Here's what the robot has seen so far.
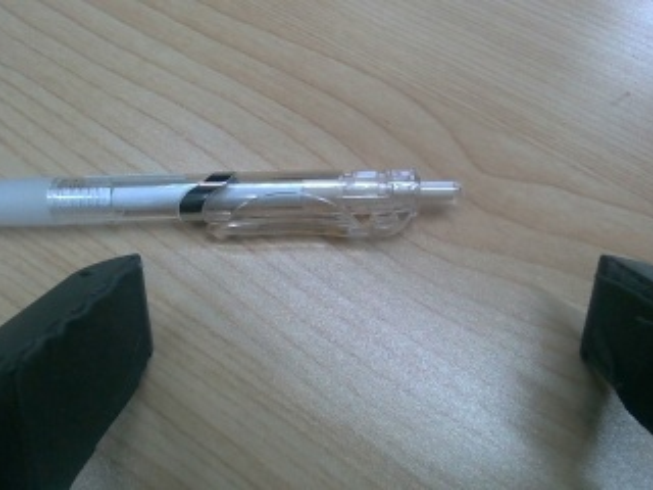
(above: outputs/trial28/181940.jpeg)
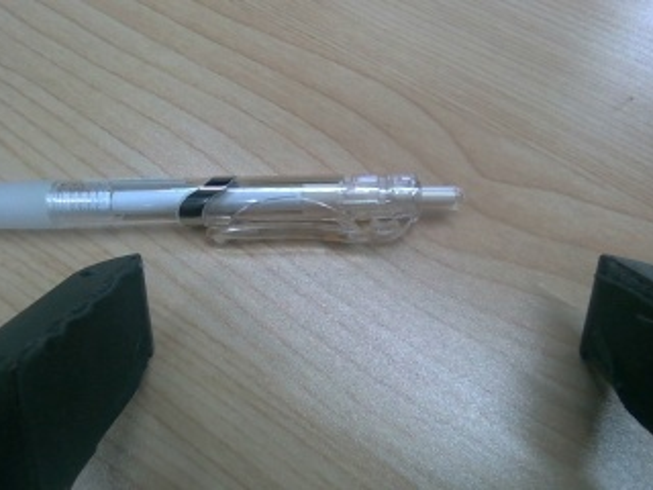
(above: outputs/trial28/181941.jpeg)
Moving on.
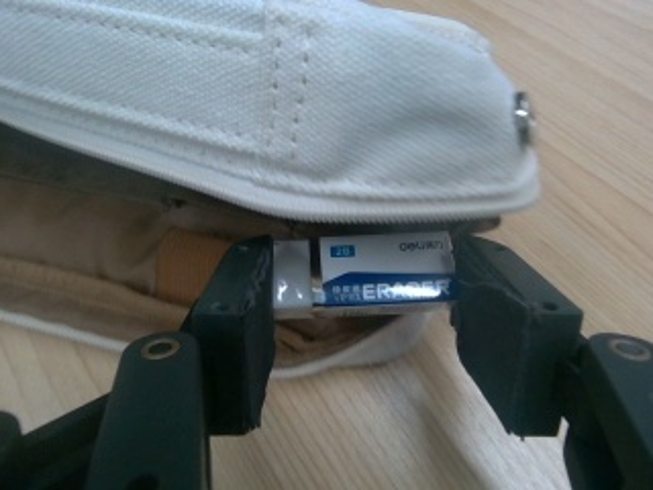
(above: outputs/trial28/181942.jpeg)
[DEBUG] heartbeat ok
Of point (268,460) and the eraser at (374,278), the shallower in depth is the eraser at (374,278).
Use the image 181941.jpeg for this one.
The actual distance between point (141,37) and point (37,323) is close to 4 inches.
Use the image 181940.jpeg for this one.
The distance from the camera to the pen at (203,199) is 4 inches.
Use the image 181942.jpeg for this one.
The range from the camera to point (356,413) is 5 inches.
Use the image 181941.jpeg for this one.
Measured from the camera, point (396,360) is 4 inches away.
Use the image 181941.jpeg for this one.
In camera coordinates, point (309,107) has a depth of 5 inches.
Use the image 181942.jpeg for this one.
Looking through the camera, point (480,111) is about 3 inches away.
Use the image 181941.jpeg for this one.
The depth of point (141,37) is 6 inches.
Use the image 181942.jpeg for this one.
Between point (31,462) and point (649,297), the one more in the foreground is point (31,462).
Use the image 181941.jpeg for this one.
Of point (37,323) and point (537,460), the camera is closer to point (37,323).
